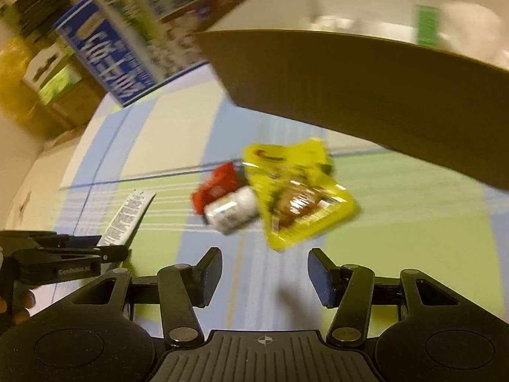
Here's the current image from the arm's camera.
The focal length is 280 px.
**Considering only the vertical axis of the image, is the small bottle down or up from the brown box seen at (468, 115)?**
down

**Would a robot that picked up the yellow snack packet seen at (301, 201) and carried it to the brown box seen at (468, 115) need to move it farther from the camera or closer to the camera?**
closer

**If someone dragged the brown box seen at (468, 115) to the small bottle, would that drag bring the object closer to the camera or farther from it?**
farther

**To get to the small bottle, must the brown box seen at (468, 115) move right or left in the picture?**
left

